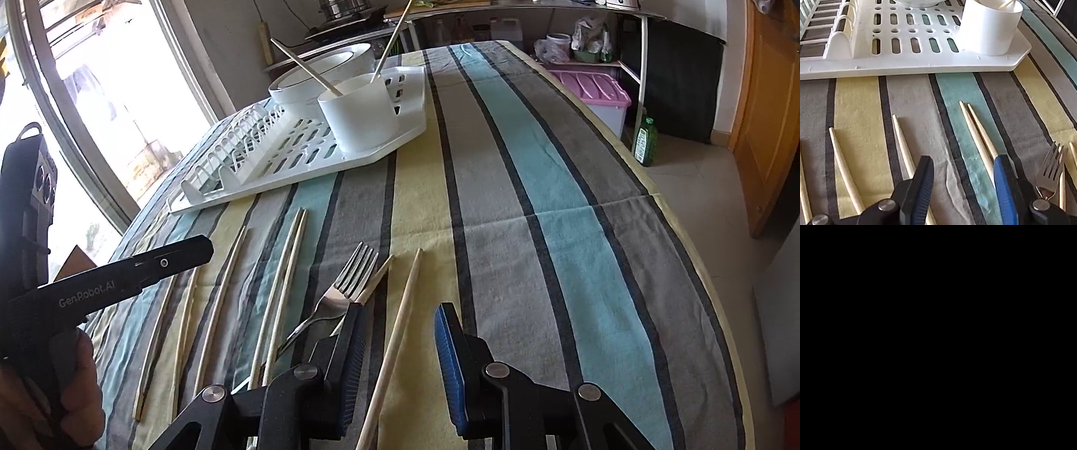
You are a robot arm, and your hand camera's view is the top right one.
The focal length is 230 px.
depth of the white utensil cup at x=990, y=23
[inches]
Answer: About 8.9 inches.
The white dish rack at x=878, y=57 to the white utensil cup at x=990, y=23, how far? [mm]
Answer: Around 125 millimetres.
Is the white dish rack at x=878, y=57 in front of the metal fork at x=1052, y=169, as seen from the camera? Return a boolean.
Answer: False
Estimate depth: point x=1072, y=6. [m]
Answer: Depth: 1.451 metres.
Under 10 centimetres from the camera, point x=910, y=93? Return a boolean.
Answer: False
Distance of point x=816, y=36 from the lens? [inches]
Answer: The camera is 9.5 inches from point x=816, y=36.
